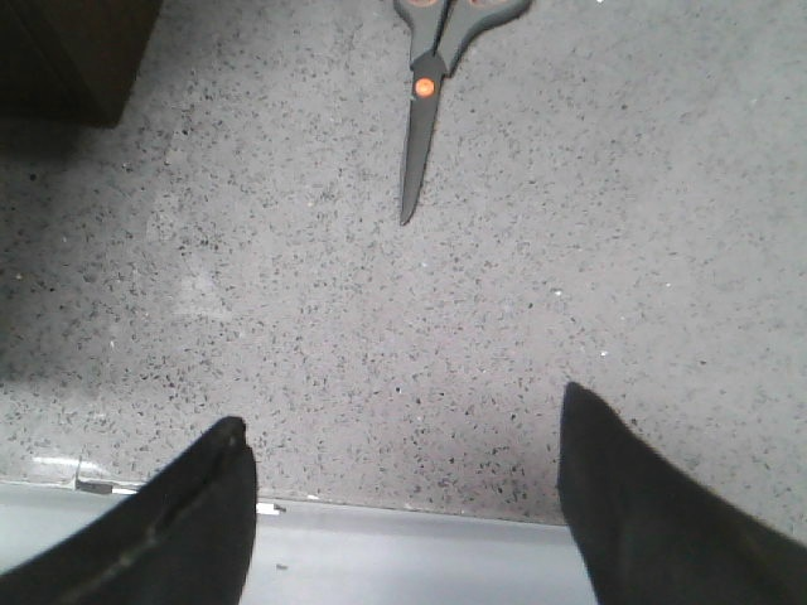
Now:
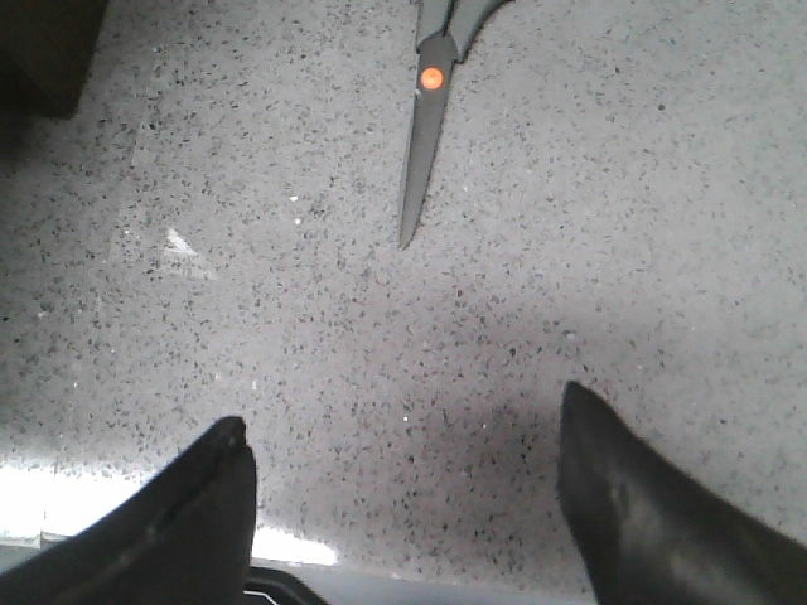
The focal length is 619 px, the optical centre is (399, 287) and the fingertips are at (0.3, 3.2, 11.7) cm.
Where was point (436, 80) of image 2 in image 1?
[428, 88]
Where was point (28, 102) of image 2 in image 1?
[78, 115]
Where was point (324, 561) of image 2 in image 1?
[341, 493]
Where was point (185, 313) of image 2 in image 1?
[213, 281]
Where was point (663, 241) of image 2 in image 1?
[635, 213]
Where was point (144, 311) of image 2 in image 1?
[175, 281]
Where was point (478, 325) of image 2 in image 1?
[474, 286]
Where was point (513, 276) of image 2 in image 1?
[504, 245]
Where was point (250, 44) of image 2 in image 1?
[269, 67]
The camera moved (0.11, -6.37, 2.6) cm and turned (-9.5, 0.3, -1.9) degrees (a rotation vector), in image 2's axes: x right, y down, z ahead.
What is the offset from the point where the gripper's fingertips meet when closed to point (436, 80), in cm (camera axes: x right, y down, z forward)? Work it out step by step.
Same point in image 1: (428, 88)
Lens distortion: small
With the camera's turn undone = (428, 88) rotated by (9.5, -0.3, 1.9) degrees = (436, -32)
Parallax in y = -32 - 80 = -112 px
Pixels from centre = -32 - 287 = -319 px
Depth = (focal length * move down - pixels from centre * move ahead) / parallax = (619 * (-6.37) - (-319) * 2.6) / (-112) = (-3943.03 - (-829.4)) / (-112) = -3113.63 / (-112) = 27.8 cm
Right of the camera = (x - centre x) * depth / focal length = (436 - 399) * 27.8 / 619 = 1.7 cm
Down from the camera = (y - centre y) * depth / focal length = (80 - 287) * 27.8 / 619 = -9.3 cm
From the fingertips = (right, down, depth) - fingertips = (1.7, -9.3, 27.8) - (0.3, 3.2, 11.7) = (1.4, -12.5, 16.1) cm
Would the fingertips close on that exact spot? no
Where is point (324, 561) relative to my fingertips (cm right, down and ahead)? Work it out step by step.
Same point in image 1: (341, 493)
Lens distortion: small
With the camera's turn undone = (341, 493) rotated by (9.5, -0.3, 1.9) degrees = (335, 382)
Parallax in y = 382 - 561 = -179 px
Pixels from centre = 382 - 287 = 95 px
Depth = (focal length * move down - pixels from centre * move ahead) / parallax = (619 * (-6.37) - 95 * 2.6) / (-179) = (-3943.03 - 247) / (-179) = -4190.03 / (-179) = 23.4 cm
Right of the camera ~ -2.8 cm
Down from the camera ~ 10.2 cm
From the fingertips = (right, down, depth) - fingertips = (-2.8, 10.2, 23.4) - (0.3, 3.2, 11.7) = (-3.1, 7.0, 11.7) cm
Would the fingertips close on that exact spot? no
